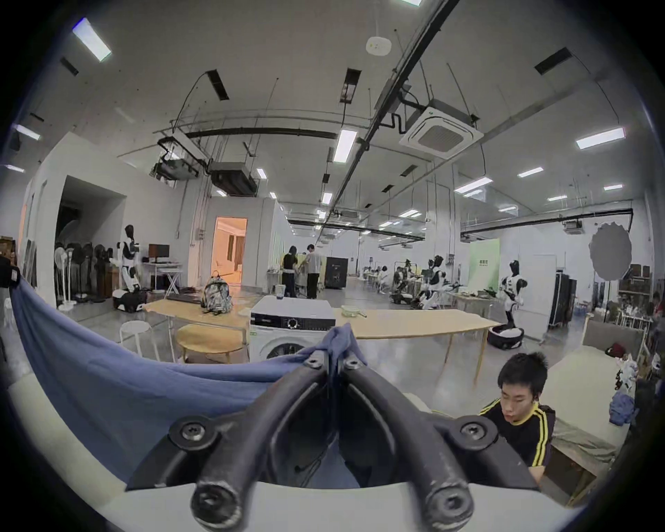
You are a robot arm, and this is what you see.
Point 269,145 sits 5.83 m from the camera.
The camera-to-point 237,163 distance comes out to 4.32 m.
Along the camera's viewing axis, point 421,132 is 2.32 m out.
